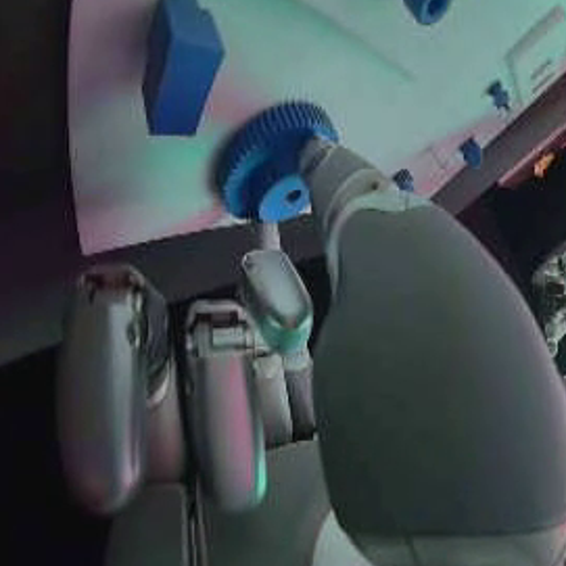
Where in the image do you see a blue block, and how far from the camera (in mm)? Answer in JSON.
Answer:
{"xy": [180, 59], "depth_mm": 50}

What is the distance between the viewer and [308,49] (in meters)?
0.084

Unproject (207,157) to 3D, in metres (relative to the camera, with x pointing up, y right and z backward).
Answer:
(0.042, -0.033, -0.114)

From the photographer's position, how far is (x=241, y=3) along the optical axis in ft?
0.200

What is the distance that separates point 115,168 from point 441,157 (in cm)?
27.6

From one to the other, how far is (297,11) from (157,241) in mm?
119

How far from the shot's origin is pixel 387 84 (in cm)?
11.7

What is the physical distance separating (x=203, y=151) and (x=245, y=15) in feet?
0.168

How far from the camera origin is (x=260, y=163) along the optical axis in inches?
4.41

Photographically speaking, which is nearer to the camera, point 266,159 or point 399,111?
point 266,159

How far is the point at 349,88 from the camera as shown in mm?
112

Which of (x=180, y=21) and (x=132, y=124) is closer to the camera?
(x=180, y=21)

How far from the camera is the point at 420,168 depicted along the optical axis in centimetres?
24.2

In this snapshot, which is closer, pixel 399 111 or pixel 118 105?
pixel 118 105

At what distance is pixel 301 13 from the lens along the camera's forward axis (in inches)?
2.72

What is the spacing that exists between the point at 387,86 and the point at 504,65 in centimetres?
11.6

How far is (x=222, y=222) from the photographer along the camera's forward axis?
0.550 ft

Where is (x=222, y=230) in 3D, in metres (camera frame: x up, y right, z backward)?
(0.026, -0.039, -0.179)

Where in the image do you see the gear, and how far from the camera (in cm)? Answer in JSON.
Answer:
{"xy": [270, 159], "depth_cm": 11.2}
